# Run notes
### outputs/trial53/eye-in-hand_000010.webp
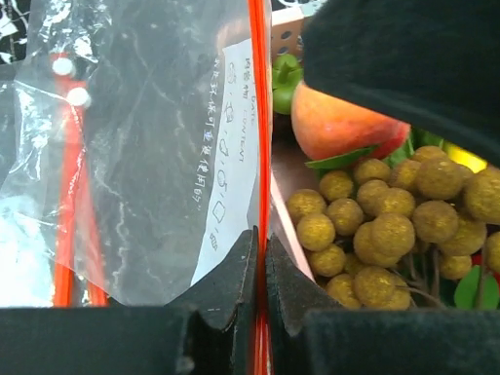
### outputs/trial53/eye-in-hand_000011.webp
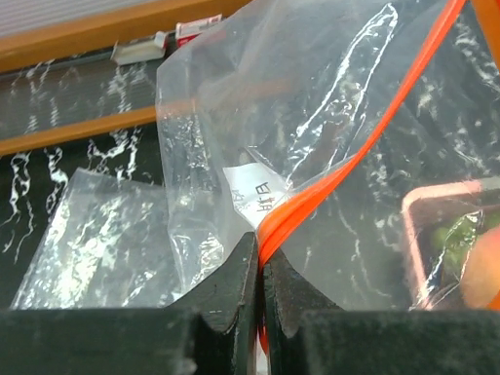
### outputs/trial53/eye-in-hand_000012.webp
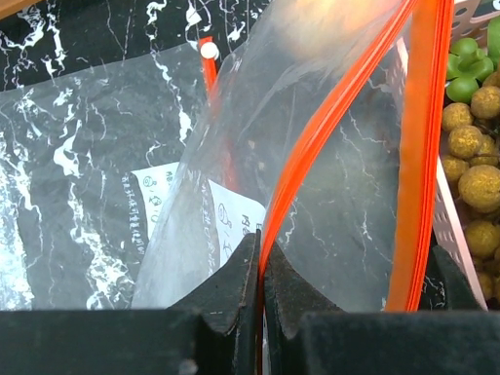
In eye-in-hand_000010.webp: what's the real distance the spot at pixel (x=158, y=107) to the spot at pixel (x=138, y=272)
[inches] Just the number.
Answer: 5.2
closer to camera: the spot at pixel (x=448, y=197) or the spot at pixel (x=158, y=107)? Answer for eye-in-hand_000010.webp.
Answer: spot at pixel (x=448, y=197)
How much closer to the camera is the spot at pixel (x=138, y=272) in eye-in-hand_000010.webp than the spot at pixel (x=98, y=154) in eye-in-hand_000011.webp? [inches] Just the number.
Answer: 8.7
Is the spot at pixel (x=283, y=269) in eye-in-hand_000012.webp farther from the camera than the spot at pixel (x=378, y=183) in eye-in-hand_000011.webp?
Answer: No
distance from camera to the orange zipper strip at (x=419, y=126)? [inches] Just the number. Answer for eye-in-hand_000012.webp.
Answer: 4.6
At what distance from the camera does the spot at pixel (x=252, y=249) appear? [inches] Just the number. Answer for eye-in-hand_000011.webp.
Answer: 4.9
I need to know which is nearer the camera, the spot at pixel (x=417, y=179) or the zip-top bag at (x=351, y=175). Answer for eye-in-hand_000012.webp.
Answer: spot at pixel (x=417, y=179)
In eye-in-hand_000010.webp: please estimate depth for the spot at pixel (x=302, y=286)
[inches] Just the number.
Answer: 3.6
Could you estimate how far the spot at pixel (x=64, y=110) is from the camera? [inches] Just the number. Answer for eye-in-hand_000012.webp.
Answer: 15.4
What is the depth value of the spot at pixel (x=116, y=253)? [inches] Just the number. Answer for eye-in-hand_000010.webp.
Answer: 11.3
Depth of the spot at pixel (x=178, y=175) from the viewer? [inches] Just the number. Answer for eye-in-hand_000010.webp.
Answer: 12.0
